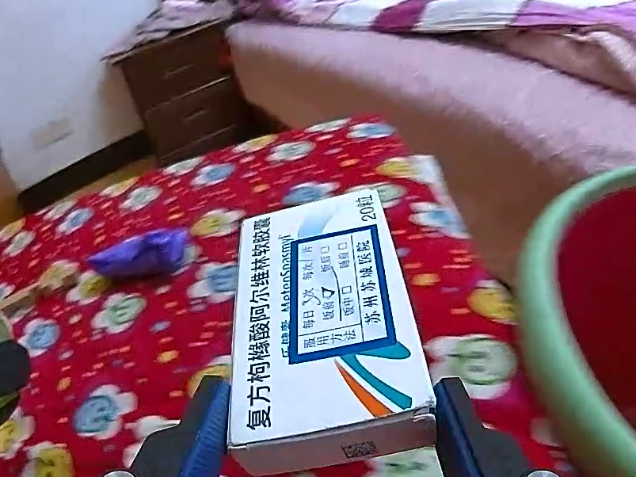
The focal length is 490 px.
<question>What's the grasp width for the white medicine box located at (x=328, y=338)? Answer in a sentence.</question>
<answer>I'd estimate 4.8 centimeters.</answer>
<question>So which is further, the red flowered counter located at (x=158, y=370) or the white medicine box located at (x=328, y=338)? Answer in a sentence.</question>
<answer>The red flowered counter sits farther back.</answer>
